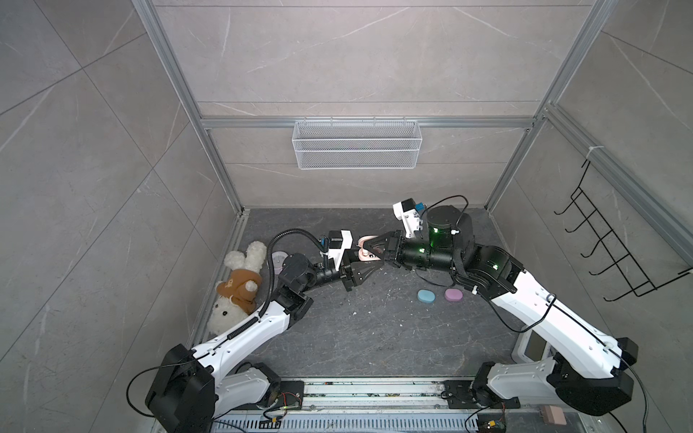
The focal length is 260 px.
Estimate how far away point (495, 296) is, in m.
0.432
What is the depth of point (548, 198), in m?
0.932
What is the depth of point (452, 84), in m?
0.852
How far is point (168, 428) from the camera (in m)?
0.403
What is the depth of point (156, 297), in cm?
76.1
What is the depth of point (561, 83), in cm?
83.4
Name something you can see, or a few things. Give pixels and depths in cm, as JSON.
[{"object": "slotted cable duct rail", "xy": [376, 405], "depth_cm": 74.1}, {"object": "pink block beside rail", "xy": [551, 414], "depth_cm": 70.1}]
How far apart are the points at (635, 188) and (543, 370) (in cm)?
47.3
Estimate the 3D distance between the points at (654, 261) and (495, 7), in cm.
74.3
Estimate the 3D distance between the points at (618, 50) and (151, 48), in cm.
124.8
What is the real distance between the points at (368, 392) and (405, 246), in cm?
50.5
